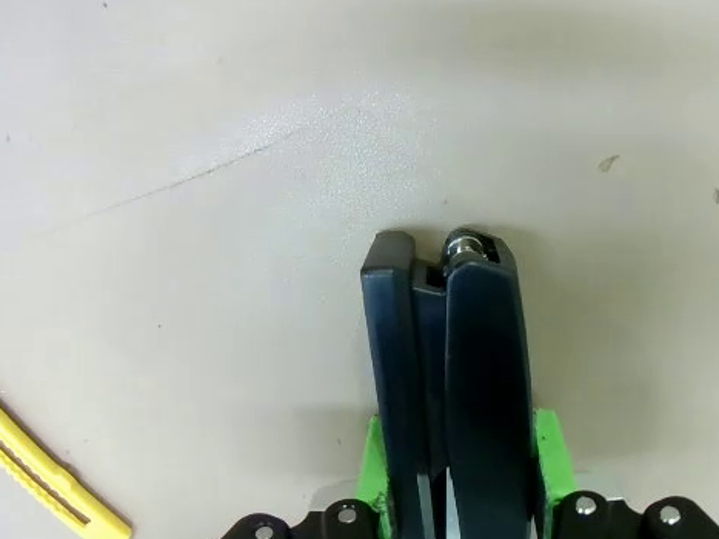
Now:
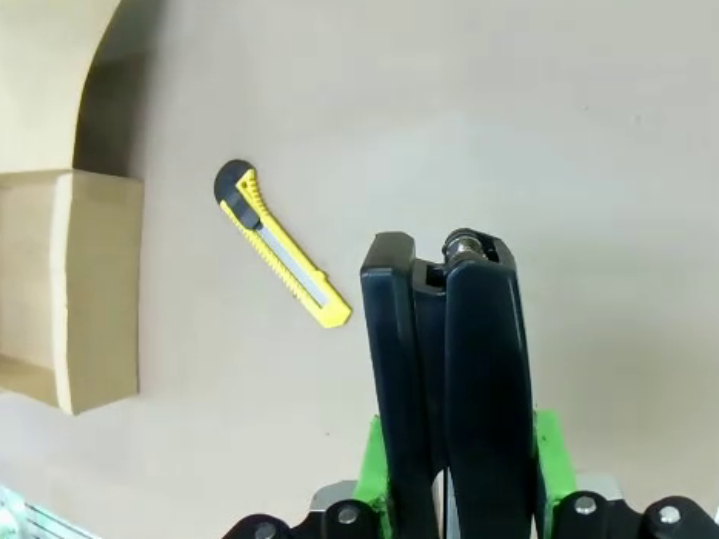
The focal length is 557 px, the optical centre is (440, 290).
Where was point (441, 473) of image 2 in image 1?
moved
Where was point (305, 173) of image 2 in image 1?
out of view
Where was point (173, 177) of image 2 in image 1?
out of view
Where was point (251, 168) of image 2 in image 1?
out of view
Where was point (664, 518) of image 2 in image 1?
on the gripper
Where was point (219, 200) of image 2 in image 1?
out of view
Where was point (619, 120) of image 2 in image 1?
[669, 197]
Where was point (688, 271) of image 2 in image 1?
out of view
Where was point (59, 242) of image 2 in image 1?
out of view
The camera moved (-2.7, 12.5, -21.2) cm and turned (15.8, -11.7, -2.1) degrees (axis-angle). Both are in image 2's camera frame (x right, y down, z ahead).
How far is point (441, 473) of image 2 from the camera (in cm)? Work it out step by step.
Match in image 1: it moved, so can't triangulate
Depth: about 12.9 cm
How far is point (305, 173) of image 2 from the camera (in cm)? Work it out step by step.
Match in image 1: out of view, so can't triangulate
Depth: about 38.2 cm
